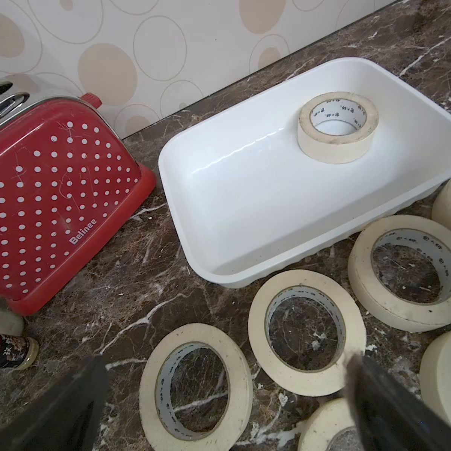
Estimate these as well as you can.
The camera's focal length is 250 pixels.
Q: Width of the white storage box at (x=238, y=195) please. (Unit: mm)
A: around 352 millimetres
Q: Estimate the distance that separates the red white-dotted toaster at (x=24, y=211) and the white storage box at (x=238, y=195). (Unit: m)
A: around 0.277 metres
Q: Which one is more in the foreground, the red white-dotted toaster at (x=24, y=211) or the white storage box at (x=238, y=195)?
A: the red white-dotted toaster
